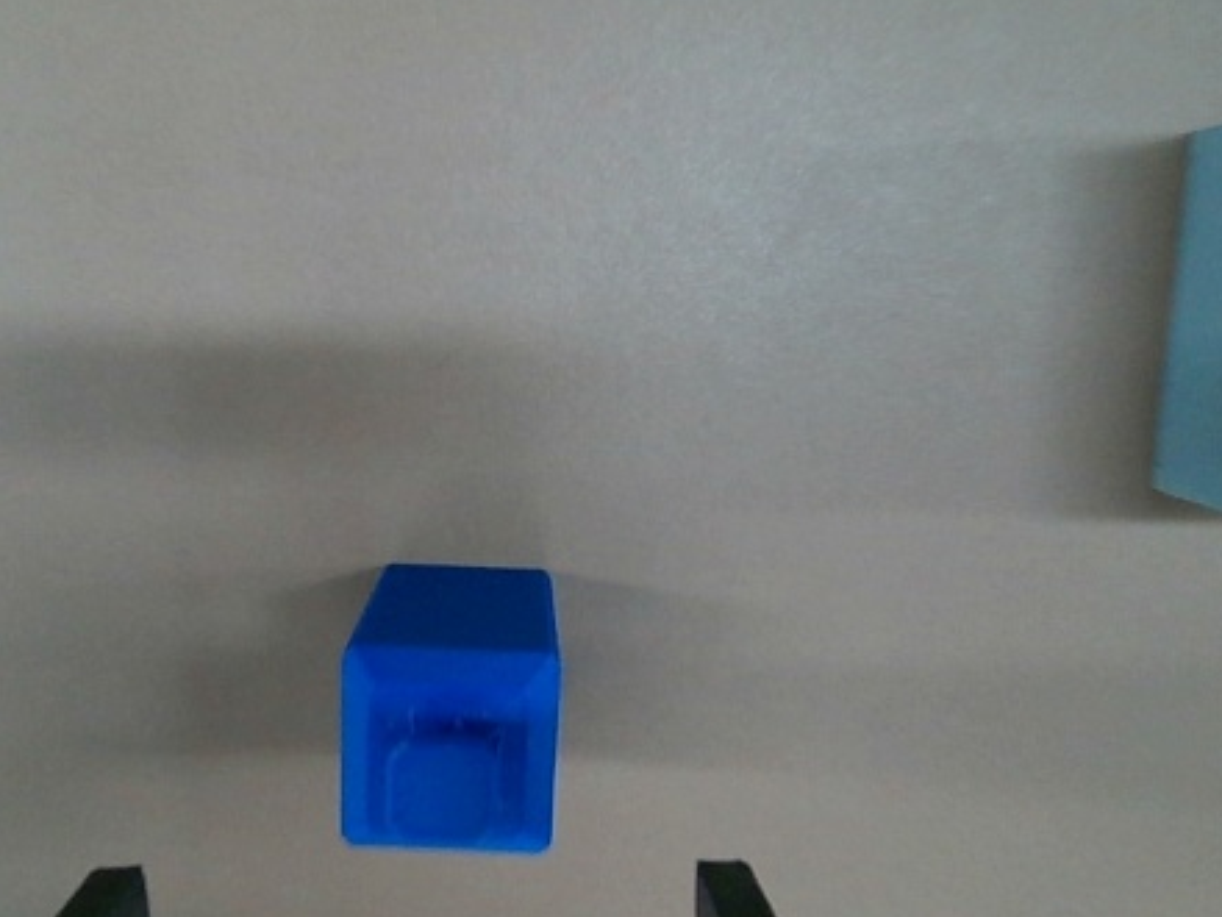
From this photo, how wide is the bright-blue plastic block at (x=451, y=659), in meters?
My estimate is 0.046 m.
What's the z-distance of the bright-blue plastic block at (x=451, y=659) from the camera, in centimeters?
23.0 cm or so.
